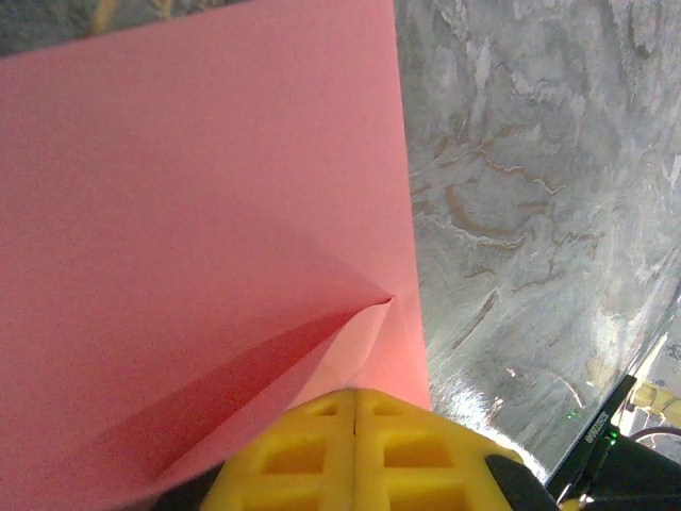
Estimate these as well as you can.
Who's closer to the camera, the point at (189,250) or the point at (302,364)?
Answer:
the point at (189,250)
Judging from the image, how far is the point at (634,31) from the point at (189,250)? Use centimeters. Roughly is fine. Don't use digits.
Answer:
seventeen centimetres
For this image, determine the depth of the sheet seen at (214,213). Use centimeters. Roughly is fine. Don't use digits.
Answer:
six centimetres
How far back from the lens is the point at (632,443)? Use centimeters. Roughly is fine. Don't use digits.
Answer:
thirty-five centimetres
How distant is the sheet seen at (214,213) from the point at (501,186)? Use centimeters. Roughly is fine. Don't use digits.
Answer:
eight centimetres
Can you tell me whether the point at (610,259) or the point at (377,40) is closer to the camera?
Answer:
the point at (377,40)
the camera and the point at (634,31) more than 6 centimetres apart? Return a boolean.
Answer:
true
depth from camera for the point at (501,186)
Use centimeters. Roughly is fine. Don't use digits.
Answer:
eleven centimetres
